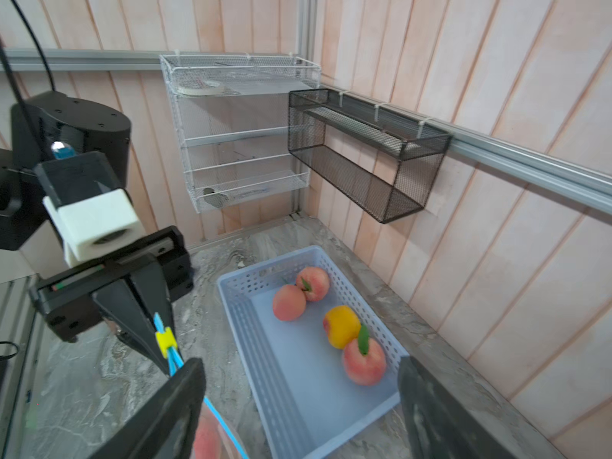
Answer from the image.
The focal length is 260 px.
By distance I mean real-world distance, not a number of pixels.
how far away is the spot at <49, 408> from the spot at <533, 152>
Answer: Approx. 83.5cm.
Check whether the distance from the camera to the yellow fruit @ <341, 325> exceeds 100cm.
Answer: No.
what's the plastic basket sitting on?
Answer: a grey marbled surface
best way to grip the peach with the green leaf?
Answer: gently, around its sides
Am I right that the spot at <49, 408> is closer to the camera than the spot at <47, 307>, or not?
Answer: No.
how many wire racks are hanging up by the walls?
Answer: There are two wire racks.
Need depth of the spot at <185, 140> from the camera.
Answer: Approx. 59.5cm.
